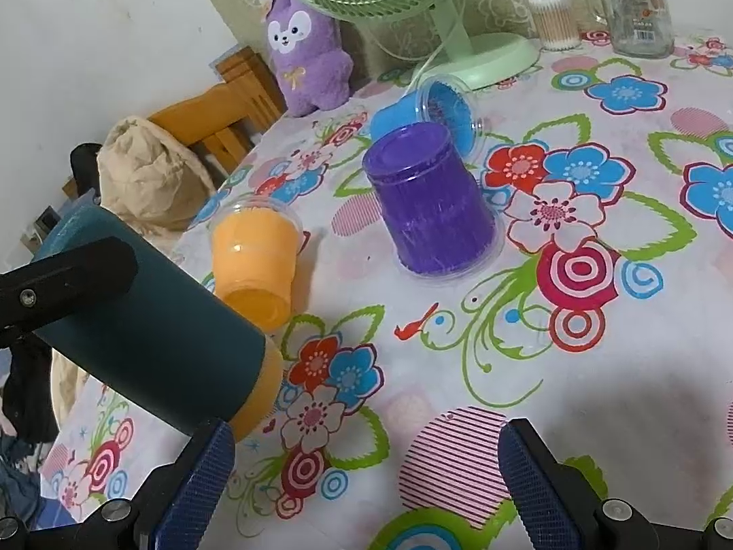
Operator: Does the purple cup stretch wider than 4.7 in? Answer yes or no.
Robot: No
Operator: How far is the purple cup from where the picture was taken? (in inches)
Robot: Approximately 8.9 in
